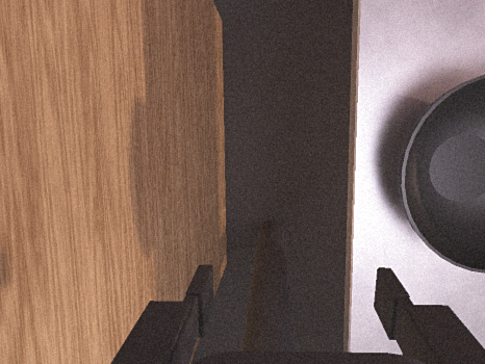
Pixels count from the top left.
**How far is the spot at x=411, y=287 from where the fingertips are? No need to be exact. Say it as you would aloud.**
twenty-nine centimetres

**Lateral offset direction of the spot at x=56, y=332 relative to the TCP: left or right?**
left

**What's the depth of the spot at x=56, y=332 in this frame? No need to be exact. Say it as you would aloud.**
twenty-seven centimetres

